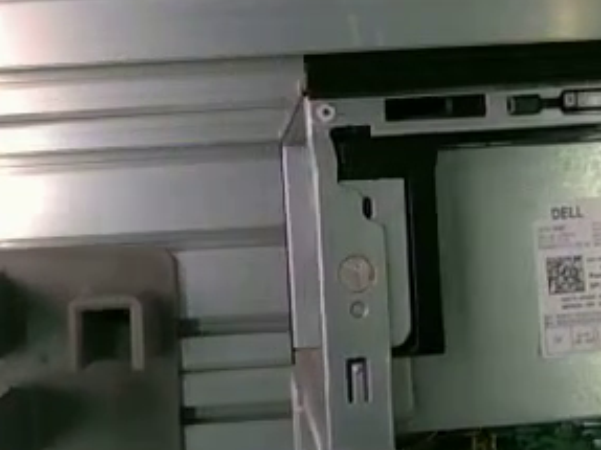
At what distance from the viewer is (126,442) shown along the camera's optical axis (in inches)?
14.72

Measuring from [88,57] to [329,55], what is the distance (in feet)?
0.656

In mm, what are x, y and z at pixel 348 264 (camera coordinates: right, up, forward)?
(12, -10, 211)

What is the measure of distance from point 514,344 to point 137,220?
0.671 ft

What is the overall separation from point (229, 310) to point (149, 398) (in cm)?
5.3

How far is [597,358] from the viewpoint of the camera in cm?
22.9

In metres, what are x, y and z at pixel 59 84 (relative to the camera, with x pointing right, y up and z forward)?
(-0.111, 0.065, 0.377)

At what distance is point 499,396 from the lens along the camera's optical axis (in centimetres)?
22.7

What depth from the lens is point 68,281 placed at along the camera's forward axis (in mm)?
373

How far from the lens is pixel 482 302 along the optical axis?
0.743ft

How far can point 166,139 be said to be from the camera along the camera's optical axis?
0.380 m

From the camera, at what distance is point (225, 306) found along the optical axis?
0.381 m

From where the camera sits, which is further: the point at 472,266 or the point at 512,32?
the point at 512,32

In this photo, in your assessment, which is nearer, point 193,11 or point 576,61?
point 576,61

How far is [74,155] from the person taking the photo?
0.377 metres

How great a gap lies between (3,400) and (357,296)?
0.201 meters

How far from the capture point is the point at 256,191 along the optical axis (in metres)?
0.382

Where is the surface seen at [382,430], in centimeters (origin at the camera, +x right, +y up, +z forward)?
(2.0, -5.1, 21.0)

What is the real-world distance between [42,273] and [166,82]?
10.4 cm

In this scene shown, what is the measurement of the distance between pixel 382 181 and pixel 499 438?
19.7cm

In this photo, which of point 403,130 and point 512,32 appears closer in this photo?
point 403,130
